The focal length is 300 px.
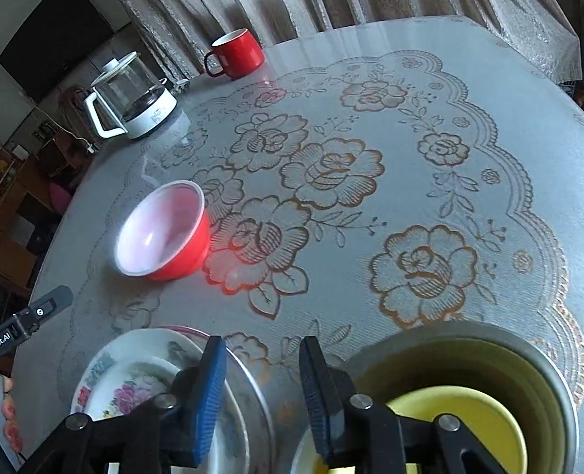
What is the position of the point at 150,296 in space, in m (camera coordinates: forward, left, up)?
(0.297, 0.155, -0.064)

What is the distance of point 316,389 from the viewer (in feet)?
0.28

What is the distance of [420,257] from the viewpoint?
225 mm

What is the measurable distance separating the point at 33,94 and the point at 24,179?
900 millimetres

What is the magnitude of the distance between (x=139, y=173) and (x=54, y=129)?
7.732ft

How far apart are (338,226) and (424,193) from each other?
8.8cm

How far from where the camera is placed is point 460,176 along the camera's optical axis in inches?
9.97

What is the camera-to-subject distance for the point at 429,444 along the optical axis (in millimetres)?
62

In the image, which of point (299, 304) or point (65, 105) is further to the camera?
point (65, 105)

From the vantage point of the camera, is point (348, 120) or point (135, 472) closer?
point (135, 472)

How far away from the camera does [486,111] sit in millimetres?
289

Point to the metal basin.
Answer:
[560, 393]

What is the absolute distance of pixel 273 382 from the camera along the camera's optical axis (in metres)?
0.21

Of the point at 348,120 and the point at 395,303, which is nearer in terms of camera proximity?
the point at 395,303

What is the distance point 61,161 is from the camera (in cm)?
194.9

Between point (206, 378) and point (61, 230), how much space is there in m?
0.61

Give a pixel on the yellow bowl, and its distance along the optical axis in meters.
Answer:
(489, 430), 0.109 meters

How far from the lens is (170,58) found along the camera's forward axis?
4.943 feet

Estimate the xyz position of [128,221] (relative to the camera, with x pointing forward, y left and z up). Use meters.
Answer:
(0.300, 0.182, 0.020)
